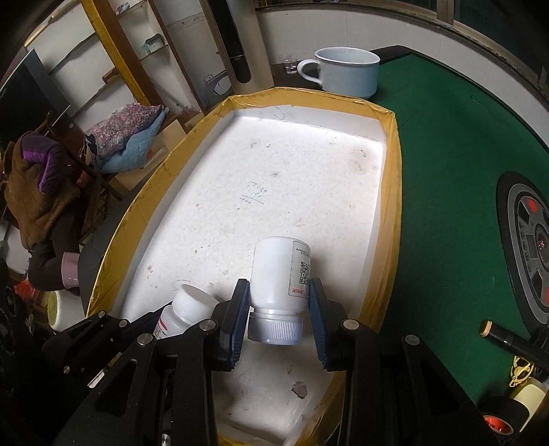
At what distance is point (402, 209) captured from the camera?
0.151 meters

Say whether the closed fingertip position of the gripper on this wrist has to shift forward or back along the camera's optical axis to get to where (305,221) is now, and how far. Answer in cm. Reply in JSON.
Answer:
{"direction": "forward", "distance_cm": 2.7}

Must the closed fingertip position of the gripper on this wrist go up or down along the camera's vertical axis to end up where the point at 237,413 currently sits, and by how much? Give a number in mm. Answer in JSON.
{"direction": "down", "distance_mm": 86}

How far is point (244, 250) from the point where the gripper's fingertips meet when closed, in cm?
4.2

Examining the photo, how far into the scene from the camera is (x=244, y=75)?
1.259 m

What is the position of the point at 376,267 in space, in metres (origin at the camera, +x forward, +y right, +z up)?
(0.115, 0.060, -0.020)

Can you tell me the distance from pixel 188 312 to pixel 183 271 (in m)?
0.058

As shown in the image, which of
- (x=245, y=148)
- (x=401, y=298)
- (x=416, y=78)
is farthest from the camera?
(x=416, y=78)

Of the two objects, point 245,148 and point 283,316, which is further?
point 245,148

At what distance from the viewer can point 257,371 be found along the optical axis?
116mm

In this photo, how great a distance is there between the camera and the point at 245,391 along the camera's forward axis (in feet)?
0.364

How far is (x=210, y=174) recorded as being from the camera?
19.1 centimetres

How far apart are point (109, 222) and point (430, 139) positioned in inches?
15.80

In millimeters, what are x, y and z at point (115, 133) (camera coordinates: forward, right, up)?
(885, -953, 598)

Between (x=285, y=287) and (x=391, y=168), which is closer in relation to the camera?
(x=285, y=287)

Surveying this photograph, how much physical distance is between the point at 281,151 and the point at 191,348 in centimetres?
17.8

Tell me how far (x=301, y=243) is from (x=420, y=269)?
0.097 m

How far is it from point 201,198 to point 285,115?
4.81 inches

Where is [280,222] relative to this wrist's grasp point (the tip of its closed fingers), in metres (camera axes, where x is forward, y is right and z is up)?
(0.030, 0.003, 0.045)

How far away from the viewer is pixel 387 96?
0.222 meters

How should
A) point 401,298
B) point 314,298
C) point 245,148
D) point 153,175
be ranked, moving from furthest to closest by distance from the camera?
point 245,148 > point 153,175 > point 401,298 > point 314,298

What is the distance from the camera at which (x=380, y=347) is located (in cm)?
6.2

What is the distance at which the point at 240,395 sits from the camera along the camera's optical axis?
110 mm

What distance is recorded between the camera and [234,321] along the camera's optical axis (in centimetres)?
8.0

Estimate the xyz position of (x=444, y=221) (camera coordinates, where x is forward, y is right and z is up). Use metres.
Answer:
(0.139, 0.144, 0.011)

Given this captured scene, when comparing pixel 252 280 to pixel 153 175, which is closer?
pixel 252 280

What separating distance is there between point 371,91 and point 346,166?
14.0 centimetres
